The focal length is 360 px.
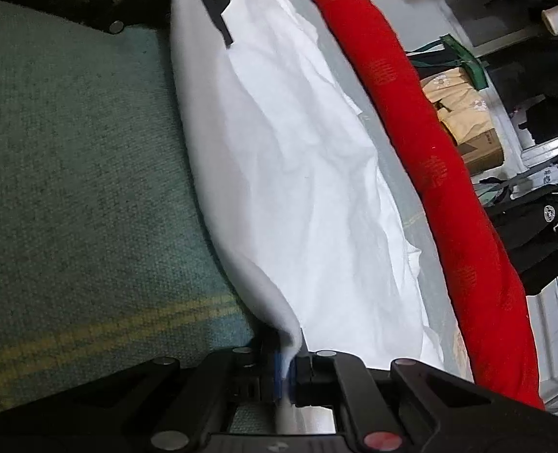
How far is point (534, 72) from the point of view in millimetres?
1861

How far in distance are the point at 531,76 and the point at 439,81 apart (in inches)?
39.50

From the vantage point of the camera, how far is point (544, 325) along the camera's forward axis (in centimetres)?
193.9

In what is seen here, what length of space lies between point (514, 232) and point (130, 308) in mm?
1474

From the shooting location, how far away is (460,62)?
1546 mm

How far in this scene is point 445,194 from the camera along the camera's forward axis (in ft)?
1.972

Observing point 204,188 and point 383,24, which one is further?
point 383,24

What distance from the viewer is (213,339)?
0.111m

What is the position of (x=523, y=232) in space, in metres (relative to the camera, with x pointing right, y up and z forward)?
(0.976, -0.006, 1.207)

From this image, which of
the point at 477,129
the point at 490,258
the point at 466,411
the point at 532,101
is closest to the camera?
the point at 466,411

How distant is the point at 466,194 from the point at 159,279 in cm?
63.2

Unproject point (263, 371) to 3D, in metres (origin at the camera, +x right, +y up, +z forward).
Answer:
(-0.004, -0.041, 0.096)

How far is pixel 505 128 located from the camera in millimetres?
1995

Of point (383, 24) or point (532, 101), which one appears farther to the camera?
point (532, 101)

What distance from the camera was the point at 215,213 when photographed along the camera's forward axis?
120mm

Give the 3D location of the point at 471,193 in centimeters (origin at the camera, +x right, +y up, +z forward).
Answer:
(36.2, 6.8, 61.2)

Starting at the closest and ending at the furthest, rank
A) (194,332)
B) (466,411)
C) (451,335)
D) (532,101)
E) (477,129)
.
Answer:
1. (466,411)
2. (194,332)
3. (451,335)
4. (477,129)
5. (532,101)

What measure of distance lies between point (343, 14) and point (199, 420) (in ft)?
2.397

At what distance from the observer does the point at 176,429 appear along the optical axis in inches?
2.17

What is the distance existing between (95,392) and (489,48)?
2728mm

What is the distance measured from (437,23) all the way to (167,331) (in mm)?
2720

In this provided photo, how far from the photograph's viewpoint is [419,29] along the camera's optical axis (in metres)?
2.139

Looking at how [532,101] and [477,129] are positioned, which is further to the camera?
[532,101]
